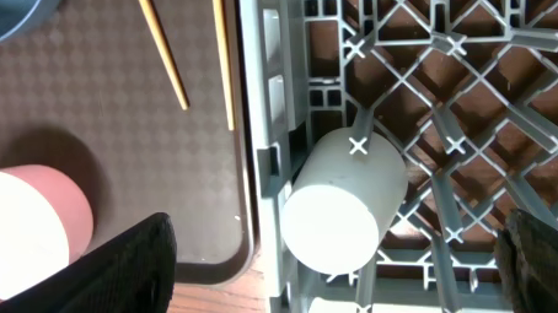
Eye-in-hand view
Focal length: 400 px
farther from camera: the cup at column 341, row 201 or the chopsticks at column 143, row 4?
chopsticks
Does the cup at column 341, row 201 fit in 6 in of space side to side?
Yes
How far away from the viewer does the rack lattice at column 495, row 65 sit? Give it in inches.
11.4
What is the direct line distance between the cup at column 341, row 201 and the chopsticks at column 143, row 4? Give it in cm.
22.6
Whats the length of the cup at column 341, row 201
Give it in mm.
96
